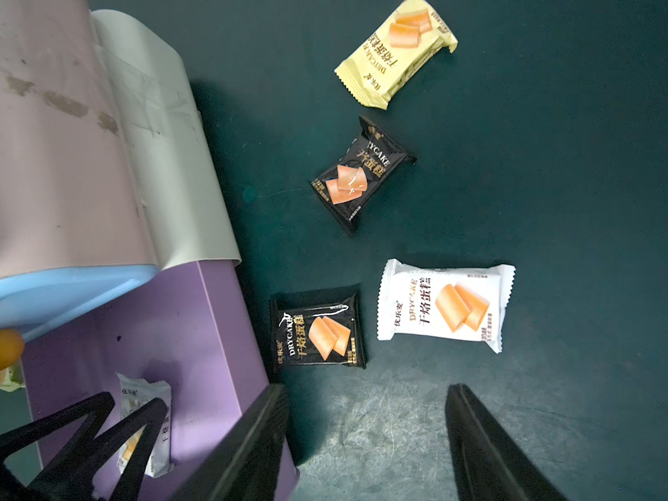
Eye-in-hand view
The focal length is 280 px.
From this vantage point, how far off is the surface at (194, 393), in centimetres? About 26.5 centimetres.
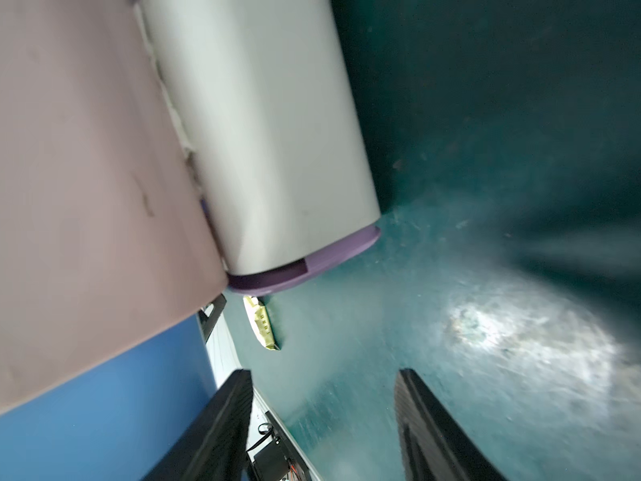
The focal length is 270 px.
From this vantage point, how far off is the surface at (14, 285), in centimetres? About 6.5 centimetres.
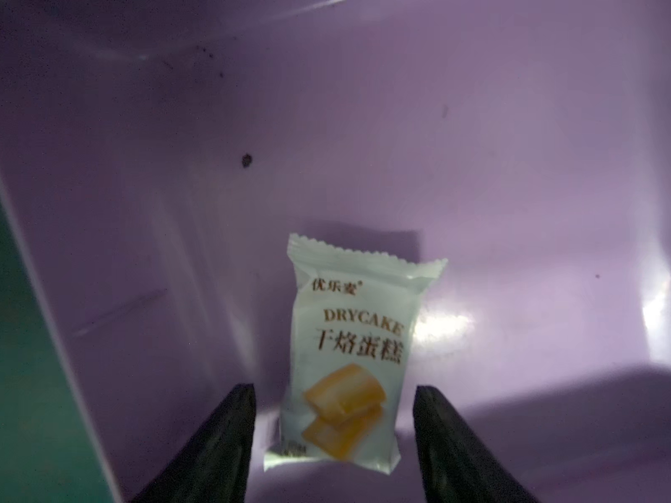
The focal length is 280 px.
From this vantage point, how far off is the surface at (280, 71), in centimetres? About 10.4 centimetres.
